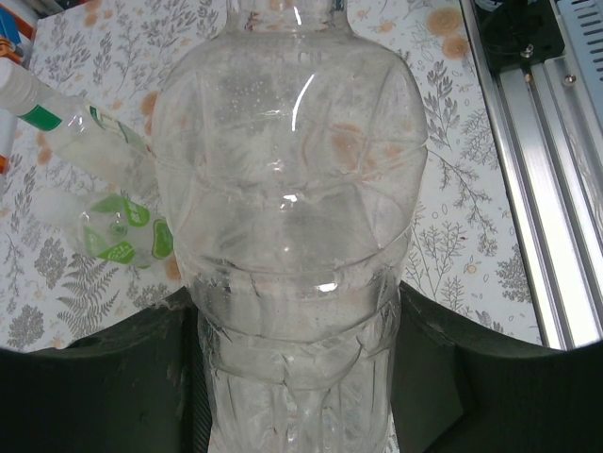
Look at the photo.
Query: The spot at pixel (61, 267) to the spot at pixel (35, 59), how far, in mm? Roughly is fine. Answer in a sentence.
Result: A string stretched from the spot at pixel (61, 267) to the spot at pixel (35, 59) would measure 417 millimeters.
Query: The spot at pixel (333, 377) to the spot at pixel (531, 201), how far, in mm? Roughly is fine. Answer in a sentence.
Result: A string stretched from the spot at pixel (333, 377) to the spot at pixel (531, 201) would measure 328 millimeters.
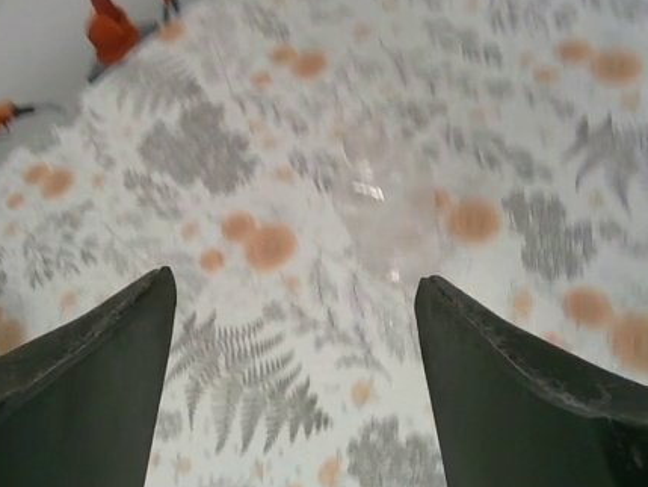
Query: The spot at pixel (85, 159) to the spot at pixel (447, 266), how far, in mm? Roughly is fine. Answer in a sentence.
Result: A string stretched from the spot at pixel (85, 159) to the spot at pixel (447, 266) would measure 422 millimeters.
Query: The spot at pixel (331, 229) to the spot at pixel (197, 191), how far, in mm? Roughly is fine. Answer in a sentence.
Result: A string stretched from the spot at pixel (331, 229) to the spot at pixel (197, 191) would measure 152 millimeters.
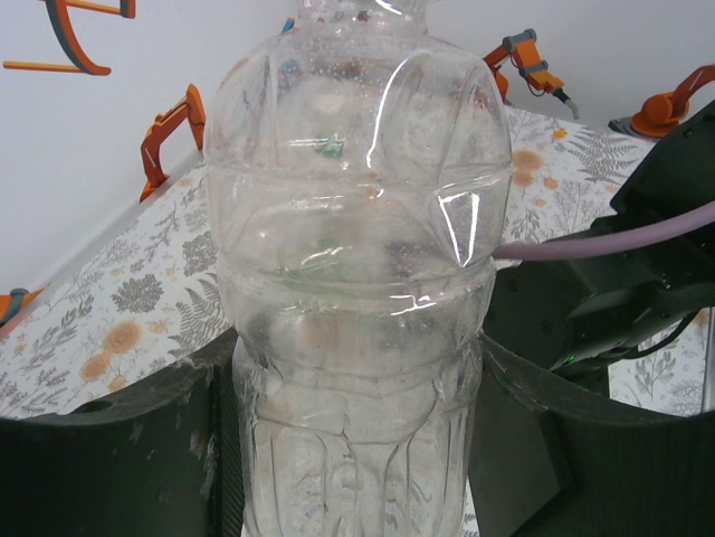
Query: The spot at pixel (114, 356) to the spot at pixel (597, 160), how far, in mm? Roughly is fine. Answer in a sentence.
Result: A string stretched from the spot at pixel (114, 356) to the spot at pixel (597, 160) would measure 691 millimeters.
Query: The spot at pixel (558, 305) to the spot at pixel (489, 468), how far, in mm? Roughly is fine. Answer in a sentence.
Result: A string stretched from the spot at pixel (558, 305) to the spot at pixel (489, 468) would measure 123 millimeters.
